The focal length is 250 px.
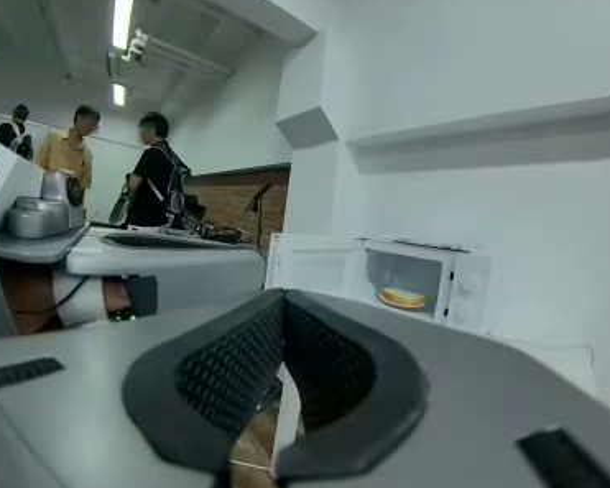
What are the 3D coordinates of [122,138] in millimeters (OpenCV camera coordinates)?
(-4190, -2162, 4485)

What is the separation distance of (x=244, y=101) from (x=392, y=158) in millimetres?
1950

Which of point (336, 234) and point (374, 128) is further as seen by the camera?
point (336, 234)

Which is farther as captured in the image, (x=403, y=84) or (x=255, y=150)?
(x=255, y=150)

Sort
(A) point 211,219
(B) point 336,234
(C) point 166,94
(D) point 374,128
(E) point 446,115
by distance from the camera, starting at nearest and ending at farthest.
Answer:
(E) point 446,115 < (D) point 374,128 < (B) point 336,234 < (A) point 211,219 < (C) point 166,94

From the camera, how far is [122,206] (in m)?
2.98

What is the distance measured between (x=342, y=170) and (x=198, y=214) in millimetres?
2293

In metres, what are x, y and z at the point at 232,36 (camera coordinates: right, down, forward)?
(-0.925, -2.559, 2.335)

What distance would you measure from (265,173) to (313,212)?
1.04 m

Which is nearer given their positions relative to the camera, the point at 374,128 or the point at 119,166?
the point at 374,128

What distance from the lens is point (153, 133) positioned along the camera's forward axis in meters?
1.62

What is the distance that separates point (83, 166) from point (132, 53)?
6.270 ft

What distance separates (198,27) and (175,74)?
1532 mm

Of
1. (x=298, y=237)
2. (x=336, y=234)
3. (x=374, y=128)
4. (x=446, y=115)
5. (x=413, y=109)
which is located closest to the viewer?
(x=298, y=237)

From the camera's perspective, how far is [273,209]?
6.335 ft

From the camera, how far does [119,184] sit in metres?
4.63

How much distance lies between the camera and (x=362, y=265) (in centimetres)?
91.9

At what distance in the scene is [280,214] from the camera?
1.87m

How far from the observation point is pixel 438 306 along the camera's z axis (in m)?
0.72

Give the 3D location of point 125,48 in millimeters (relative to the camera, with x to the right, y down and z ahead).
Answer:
(-2416, -2422, 2131)

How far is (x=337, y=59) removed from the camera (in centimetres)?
111.4

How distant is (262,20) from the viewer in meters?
1.04

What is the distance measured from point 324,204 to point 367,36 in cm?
99.6
